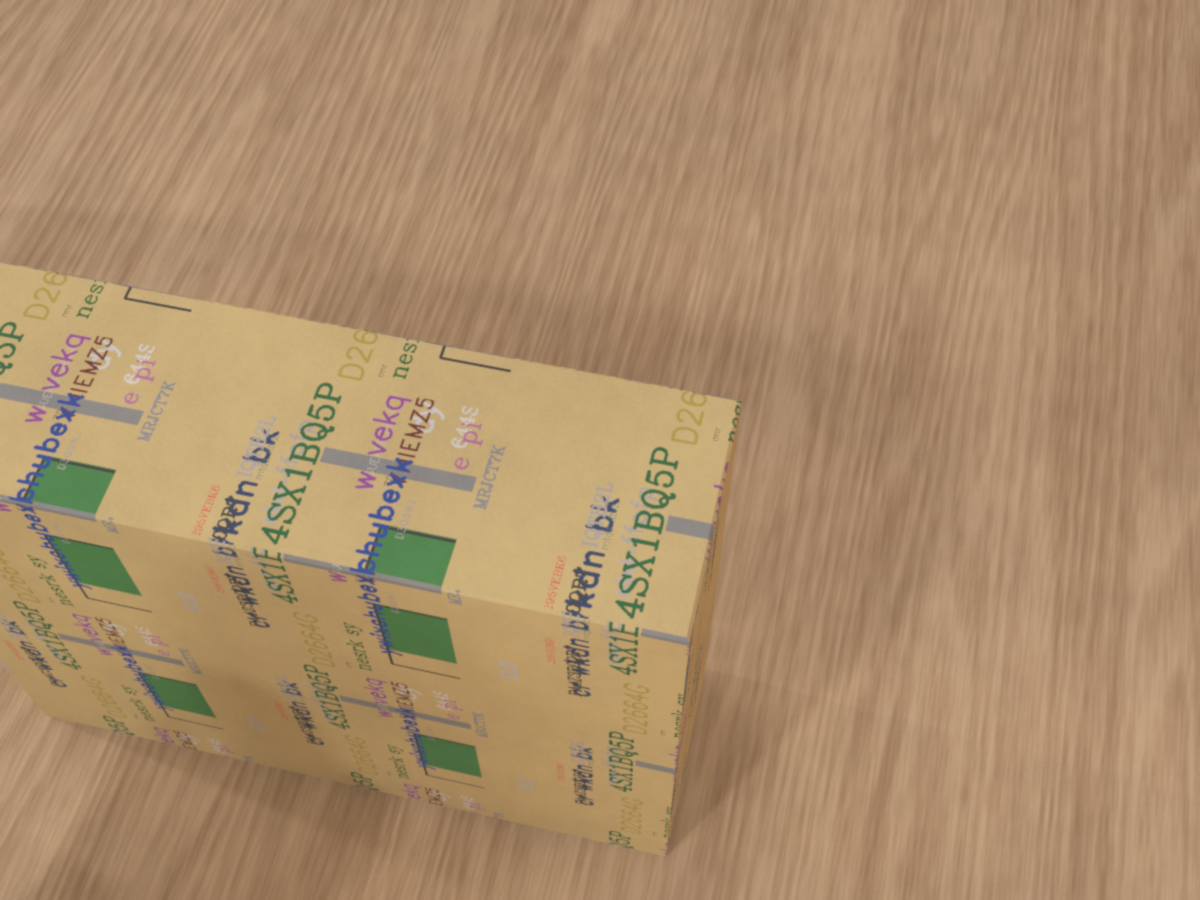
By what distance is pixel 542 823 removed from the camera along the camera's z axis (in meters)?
0.443

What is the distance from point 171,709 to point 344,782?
5.8cm

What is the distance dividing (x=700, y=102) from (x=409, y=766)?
1.028 ft

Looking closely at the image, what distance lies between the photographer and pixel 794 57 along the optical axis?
2.042 feet

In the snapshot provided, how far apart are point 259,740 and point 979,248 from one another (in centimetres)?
32.4

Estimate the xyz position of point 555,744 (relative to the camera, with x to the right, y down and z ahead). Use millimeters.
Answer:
(-12, 77, 382)

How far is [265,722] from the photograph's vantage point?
422 millimetres

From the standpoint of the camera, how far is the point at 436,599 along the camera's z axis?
0.322 metres

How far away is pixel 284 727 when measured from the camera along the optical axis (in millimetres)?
422

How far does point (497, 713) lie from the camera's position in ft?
1.224

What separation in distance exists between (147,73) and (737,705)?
368 mm

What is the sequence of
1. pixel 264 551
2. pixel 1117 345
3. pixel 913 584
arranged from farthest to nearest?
pixel 1117 345, pixel 913 584, pixel 264 551

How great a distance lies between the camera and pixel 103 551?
0.343m

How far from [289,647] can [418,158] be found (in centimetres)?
28.1

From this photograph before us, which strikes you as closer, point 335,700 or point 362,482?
point 362,482

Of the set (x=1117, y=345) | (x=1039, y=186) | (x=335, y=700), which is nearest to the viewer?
(x=335, y=700)

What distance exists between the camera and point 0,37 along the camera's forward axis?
2.072ft

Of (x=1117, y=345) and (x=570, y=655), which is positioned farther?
(x=1117, y=345)

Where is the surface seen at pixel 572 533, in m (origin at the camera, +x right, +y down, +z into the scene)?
(-0.006, 0.018, 0.324)

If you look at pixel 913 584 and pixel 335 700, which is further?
pixel 913 584

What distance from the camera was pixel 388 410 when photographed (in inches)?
13.46

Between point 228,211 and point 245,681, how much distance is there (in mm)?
246

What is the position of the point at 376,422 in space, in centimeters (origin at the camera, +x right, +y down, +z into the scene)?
(-5.2, -0.6, 34.0)
